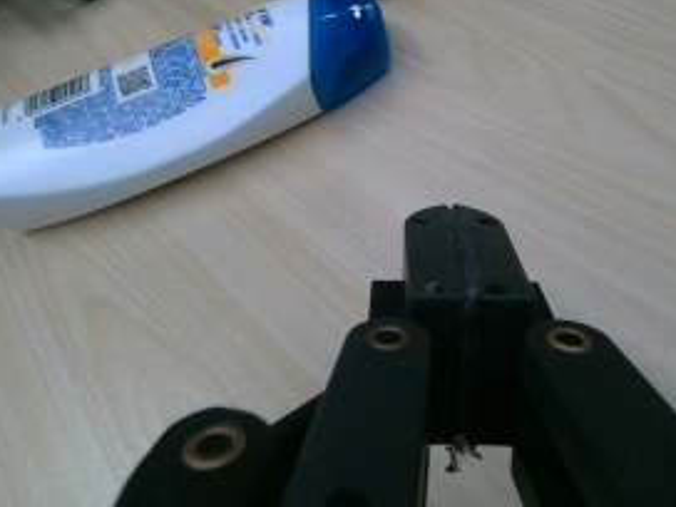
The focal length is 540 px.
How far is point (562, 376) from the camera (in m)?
0.063
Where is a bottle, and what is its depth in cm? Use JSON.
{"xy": [147, 118], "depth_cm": 19.8}
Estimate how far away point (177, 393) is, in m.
0.166
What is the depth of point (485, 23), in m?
0.245
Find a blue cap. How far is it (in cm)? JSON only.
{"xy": [349, 33], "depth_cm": 20.9}
